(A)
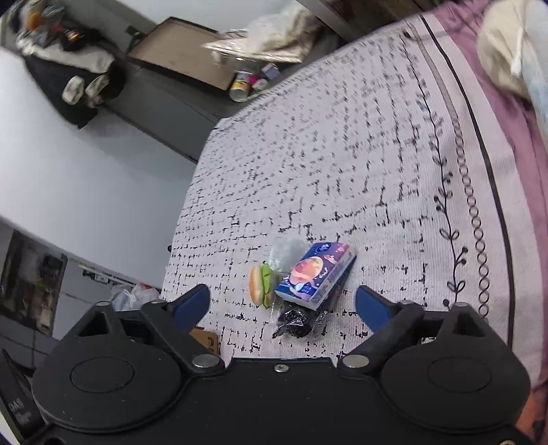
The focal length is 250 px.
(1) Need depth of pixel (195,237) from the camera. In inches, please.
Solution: 21.1 in
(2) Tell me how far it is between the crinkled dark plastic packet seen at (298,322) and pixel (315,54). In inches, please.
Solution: 25.4 in
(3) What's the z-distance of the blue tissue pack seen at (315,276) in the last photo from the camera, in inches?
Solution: 8.8 in
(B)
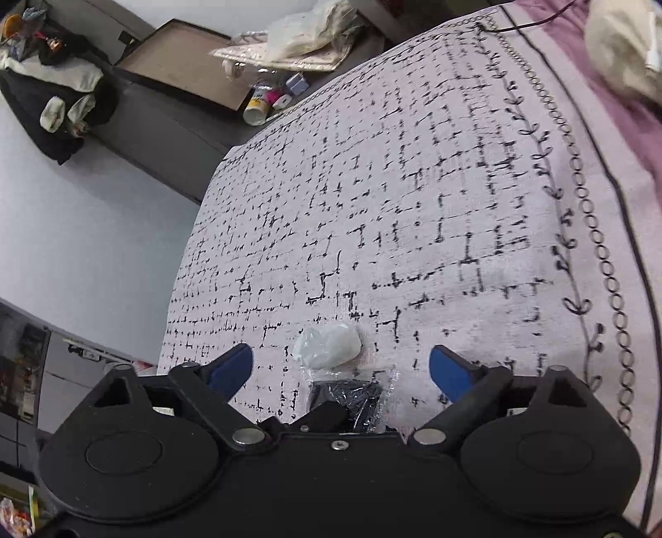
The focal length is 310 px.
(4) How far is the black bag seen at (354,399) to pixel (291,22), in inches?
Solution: 31.4 in
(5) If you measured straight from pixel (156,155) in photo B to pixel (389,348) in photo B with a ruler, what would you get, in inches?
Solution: 59.9 in
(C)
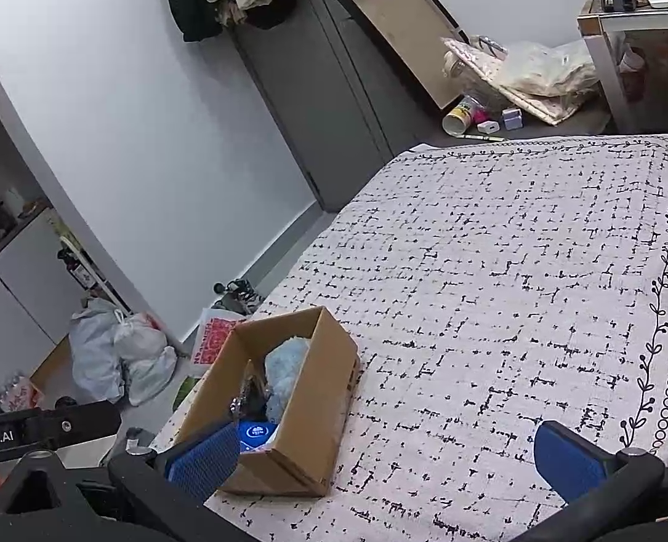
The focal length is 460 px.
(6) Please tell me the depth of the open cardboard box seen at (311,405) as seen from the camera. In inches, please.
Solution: 17.2 in
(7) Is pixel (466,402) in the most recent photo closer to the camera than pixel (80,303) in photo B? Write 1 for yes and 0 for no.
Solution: 1
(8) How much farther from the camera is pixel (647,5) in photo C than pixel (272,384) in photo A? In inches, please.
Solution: 19.5 in
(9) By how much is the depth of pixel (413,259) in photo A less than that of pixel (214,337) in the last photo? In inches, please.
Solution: 49.0 in
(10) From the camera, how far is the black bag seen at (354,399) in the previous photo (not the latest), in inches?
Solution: 7.9 in
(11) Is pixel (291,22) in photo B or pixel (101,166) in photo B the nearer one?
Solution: pixel (291,22) in photo B
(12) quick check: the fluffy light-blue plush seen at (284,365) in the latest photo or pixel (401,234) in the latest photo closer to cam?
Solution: the fluffy light-blue plush seen at (284,365) in the latest photo
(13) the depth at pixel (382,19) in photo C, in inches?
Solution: 39.8 in
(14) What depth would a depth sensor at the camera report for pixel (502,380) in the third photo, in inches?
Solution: 16.4 in
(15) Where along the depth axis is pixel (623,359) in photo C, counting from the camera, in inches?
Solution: 14.3 in
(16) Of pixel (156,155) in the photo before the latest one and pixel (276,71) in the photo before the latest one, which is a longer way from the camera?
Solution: pixel (156,155) in the photo before the latest one
